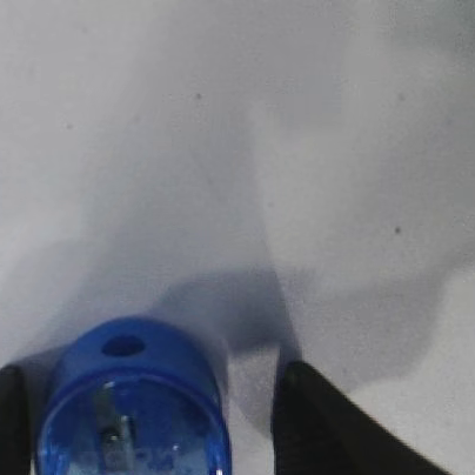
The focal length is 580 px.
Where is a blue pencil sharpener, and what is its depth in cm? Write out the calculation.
Position in the image: (133, 455)
Edges: (39, 432), (222, 419)
Size in pixels = sqrt((222 - 39)^2 + (432 - 419)^2) = 183 px
True size ≈ 3.3 cm
Depth = focal length * true size / size in pixels = 580 * 3.3 / 183 = 10.5 cm
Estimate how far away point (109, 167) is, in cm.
10.3
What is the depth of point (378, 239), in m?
0.109
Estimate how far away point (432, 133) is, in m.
0.102
